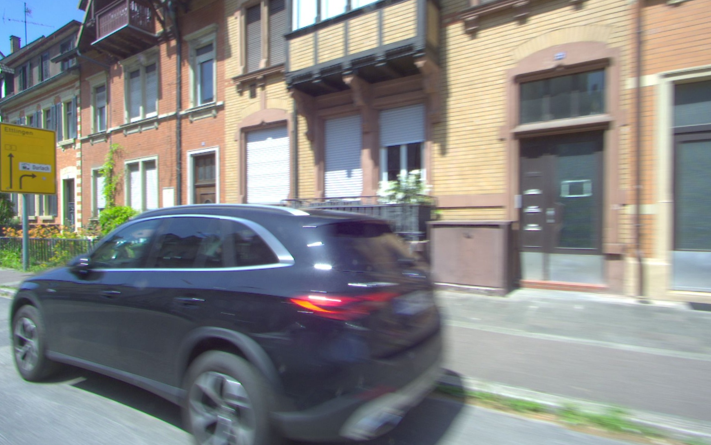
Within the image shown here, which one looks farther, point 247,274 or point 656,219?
point 656,219

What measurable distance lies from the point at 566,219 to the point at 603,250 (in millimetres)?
766

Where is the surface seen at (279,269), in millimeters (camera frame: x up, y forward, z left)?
(-276, 2426, 465)

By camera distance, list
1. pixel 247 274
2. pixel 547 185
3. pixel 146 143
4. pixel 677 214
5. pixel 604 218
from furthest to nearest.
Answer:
pixel 146 143, pixel 547 185, pixel 604 218, pixel 677 214, pixel 247 274

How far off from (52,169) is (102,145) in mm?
3383

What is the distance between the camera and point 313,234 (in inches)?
99.0

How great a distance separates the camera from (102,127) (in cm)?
1645

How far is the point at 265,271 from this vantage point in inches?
99.4

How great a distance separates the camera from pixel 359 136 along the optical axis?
9.57m

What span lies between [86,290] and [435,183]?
6.55m

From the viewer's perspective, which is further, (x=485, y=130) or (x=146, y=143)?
(x=146, y=143)

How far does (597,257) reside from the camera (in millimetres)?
7039

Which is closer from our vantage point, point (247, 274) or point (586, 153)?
point (247, 274)

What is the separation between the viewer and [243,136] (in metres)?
11.5

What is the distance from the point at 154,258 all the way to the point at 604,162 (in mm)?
7070

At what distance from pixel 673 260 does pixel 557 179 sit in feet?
6.88

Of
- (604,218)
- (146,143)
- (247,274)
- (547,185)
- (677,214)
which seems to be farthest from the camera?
(146,143)

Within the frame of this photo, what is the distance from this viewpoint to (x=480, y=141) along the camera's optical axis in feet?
25.9

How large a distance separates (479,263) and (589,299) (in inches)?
70.1

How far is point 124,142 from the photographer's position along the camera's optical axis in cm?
1471

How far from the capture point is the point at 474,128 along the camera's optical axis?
26.2 ft

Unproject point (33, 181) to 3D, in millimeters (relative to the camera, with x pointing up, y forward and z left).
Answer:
(1250, 12356, 10243)

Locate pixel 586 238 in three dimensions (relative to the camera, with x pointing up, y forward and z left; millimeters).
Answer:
(-272, 7137, -4029)
